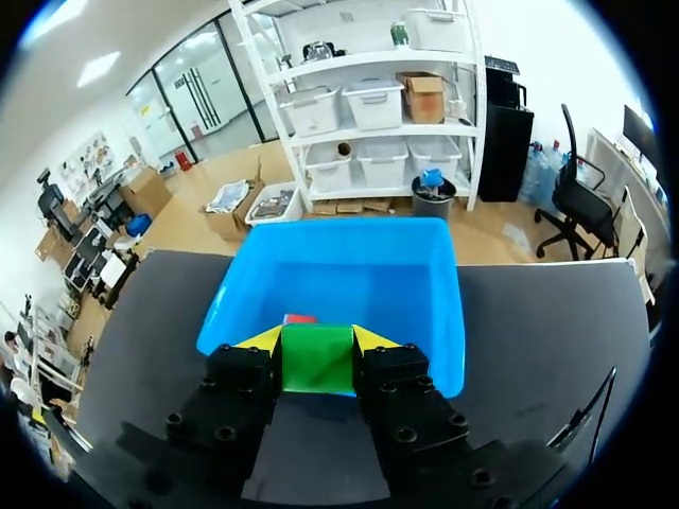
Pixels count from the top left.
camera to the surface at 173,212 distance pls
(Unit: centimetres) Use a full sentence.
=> Along the camera's viewing axis, the surface at 173,212 is 226 cm out.
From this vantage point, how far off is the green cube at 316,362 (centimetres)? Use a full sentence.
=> Seen from the camera, the green cube at 316,362 lies at a depth of 9 cm.
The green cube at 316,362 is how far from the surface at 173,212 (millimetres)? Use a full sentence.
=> Measured point to point, the surface at 173,212 and the green cube at 316,362 are 2903 mm apart.
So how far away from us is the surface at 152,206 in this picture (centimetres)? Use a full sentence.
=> Measured from the camera, the surface at 152,206 is 233 cm away.
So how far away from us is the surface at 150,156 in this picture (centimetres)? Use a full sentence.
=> In camera coordinates, the surface at 150,156 has a depth of 319 cm.
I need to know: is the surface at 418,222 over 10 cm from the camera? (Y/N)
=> Y.
